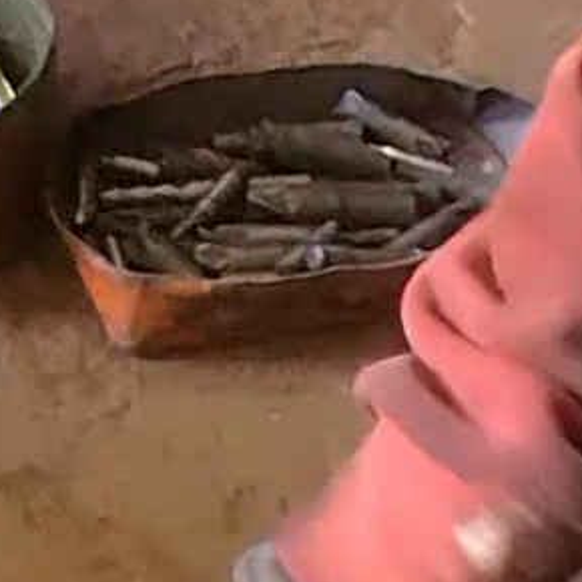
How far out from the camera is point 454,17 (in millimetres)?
744

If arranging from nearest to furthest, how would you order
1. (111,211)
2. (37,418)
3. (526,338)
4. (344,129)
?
(526,338) → (37,418) → (111,211) → (344,129)

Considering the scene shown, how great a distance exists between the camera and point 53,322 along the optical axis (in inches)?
19.77

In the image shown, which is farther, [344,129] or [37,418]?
[344,129]

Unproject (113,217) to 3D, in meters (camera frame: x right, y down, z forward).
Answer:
(-0.083, -0.034, 0.529)

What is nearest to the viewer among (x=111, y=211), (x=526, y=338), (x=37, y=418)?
(x=526, y=338)

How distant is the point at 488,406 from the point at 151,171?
30.1 centimetres

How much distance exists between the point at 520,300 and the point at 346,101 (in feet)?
1.065

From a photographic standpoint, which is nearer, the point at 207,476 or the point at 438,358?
the point at 438,358

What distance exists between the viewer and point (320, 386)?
497 mm

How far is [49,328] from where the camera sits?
50.1 cm

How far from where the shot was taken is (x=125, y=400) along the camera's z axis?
47.8 cm

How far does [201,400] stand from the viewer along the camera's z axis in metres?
0.485

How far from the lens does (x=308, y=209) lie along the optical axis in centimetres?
55.3

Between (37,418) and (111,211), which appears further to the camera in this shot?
(111,211)

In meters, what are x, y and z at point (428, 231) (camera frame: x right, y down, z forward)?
(0.065, -0.028, 0.560)

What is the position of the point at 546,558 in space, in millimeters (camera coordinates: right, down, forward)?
(62, 66, 285)

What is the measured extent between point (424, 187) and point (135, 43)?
18.4cm

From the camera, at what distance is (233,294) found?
19.03 inches

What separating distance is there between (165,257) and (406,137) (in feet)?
0.528

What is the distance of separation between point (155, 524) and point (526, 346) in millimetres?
208

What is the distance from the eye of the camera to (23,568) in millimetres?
414

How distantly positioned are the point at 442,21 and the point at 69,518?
43.7cm
